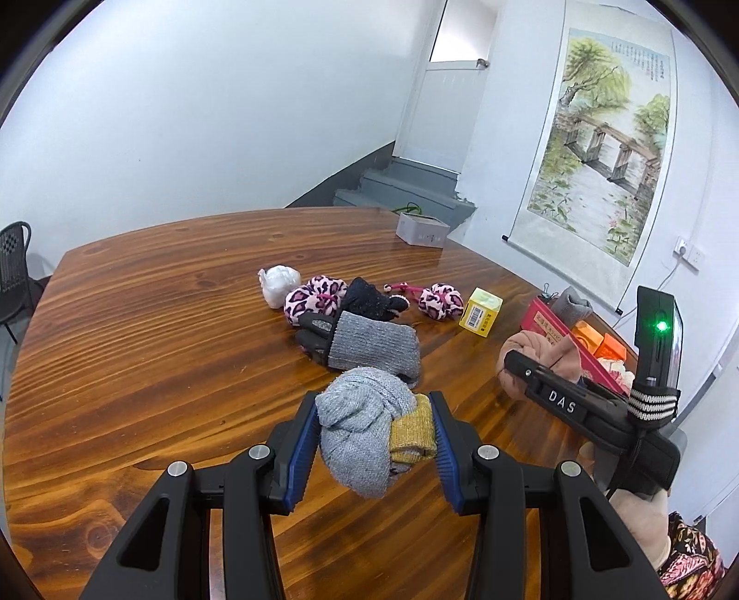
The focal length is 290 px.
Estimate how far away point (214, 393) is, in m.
0.212
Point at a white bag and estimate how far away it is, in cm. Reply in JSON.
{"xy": [278, 280], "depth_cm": 31.6}
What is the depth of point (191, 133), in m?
1.114
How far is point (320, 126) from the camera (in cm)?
157.5
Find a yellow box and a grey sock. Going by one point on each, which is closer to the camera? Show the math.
Yellow box: pixel (483, 305), depth ≈ 35.7 cm
Grey sock: pixel (360, 403), depth ≈ 9.5 cm
Depths: 9.5 < 35.7
Closer: grey sock
